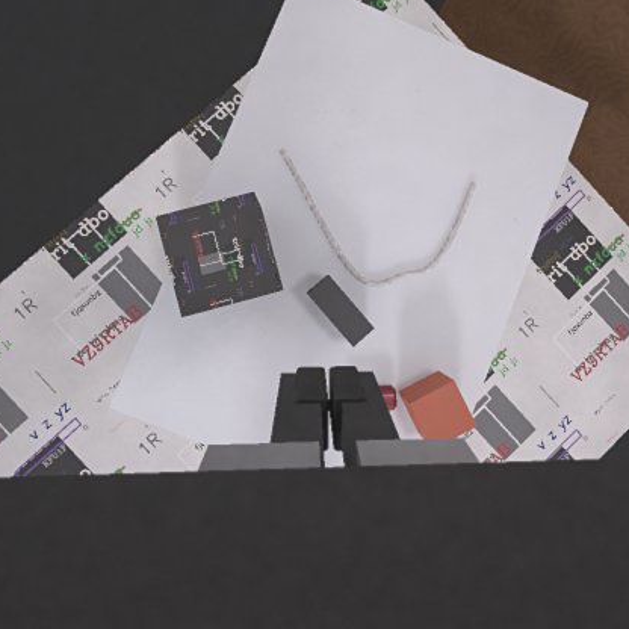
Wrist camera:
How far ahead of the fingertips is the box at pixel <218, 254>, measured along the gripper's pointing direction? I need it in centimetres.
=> 22cm from the fingertips.
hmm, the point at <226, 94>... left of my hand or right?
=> It's left for the point at <226, 94>.
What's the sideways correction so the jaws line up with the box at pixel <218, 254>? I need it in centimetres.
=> Looks like 8cm to the left.
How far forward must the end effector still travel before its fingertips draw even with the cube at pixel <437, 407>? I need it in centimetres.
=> Around 23cm to go.
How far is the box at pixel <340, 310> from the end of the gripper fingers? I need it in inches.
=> Something like 9in.
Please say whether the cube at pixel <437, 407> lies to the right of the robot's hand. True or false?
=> true
